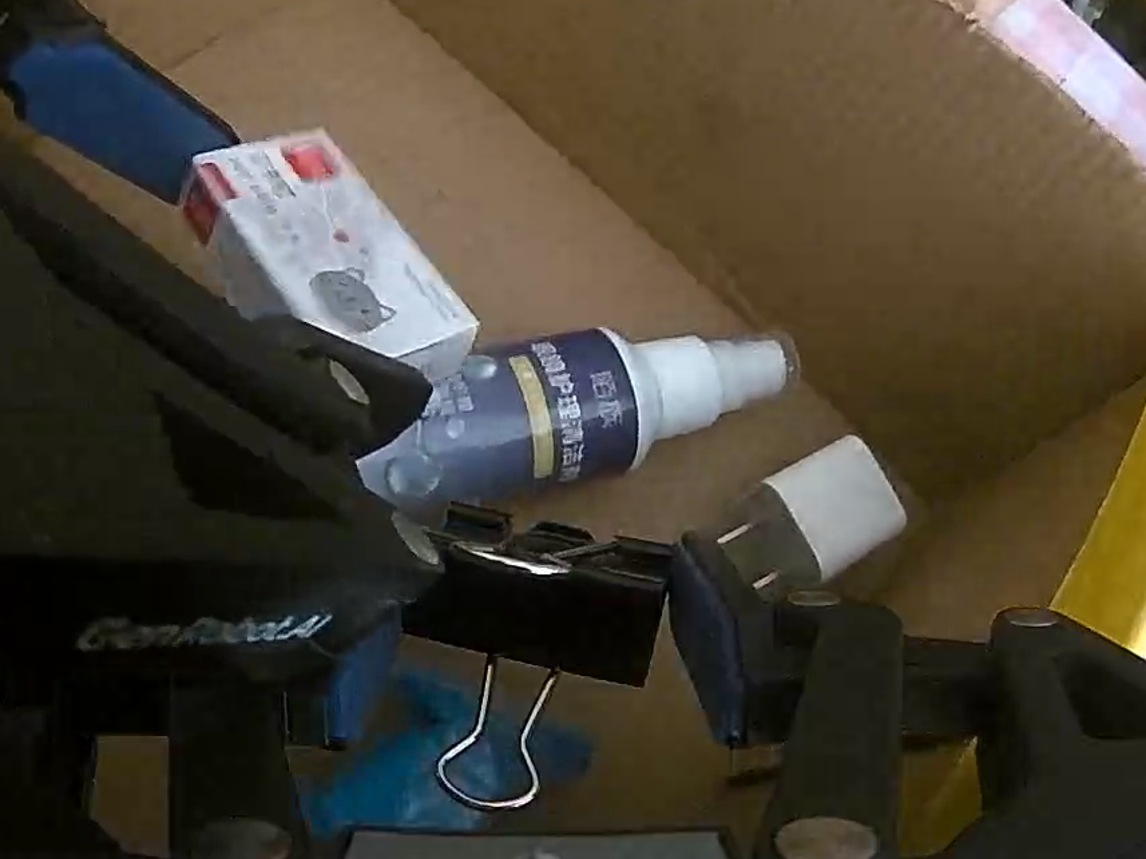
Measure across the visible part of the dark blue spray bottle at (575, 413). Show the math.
True size ≈ 3.1 cm
Edge pixels: (554, 336), (594, 479)
Size in pixels = sqrt((594 - 554)^2 + (479 - 336)^2) = 148 px
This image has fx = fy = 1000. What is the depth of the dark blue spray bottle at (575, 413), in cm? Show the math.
Distance = focal length * true size / size in pixels = 1000 * 3.1 / 148 = 20.9 cm
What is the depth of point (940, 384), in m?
0.216
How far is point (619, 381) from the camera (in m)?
0.206
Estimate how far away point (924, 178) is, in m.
0.189
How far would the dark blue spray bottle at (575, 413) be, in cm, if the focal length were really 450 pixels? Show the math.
Distance = focal length * true size / size in pixels = 450 * 3.1 / 148 = 9.4 cm
